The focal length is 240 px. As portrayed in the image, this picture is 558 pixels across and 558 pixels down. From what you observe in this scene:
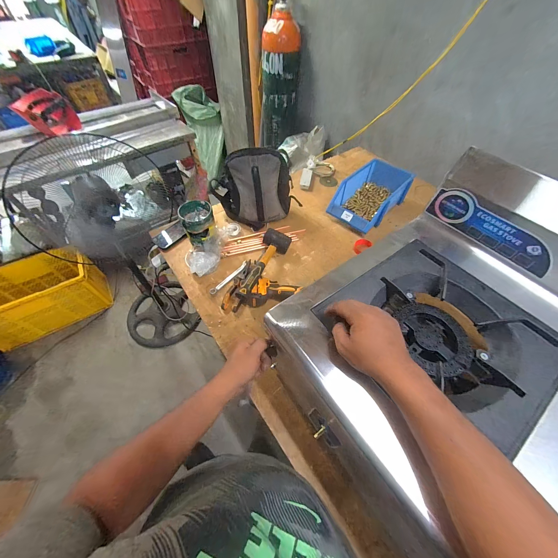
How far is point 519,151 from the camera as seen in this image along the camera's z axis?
0.867 m

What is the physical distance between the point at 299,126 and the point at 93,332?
1.883 meters

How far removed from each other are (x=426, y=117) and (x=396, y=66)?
0.235 meters

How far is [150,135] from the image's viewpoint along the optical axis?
1523mm

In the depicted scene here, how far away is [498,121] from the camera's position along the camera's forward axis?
33.36 inches

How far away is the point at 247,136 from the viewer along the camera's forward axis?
1.913 metres

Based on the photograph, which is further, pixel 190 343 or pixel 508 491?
pixel 190 343

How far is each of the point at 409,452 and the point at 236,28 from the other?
7.258 ft

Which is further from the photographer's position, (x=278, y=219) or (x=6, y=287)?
(x=6, y=287)

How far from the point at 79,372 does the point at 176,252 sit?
44.65 inches

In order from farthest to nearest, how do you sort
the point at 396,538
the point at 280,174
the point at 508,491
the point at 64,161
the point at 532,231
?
the point at 64,161, the point at 280,174, the point at 396,538, the point at 532,231, the point at 508,491

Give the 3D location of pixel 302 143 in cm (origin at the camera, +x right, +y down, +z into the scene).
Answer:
(15.3, -88.8, 154.7)

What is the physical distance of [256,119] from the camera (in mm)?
1814

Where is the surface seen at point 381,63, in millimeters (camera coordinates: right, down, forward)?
(459, -966, 1058)

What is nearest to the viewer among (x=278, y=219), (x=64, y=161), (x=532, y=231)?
(x=532, y=231)

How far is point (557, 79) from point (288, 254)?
37.98 inches

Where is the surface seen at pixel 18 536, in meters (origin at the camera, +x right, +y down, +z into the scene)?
(-0.233, 0.230, 0.211)

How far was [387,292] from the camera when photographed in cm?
44.3

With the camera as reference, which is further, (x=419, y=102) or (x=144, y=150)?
(x=144, y=150)

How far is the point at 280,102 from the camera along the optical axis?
4.708 ft

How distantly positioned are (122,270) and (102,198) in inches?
37.74

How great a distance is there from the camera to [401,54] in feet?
3.032

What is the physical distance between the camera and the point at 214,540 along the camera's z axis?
19.2 cm
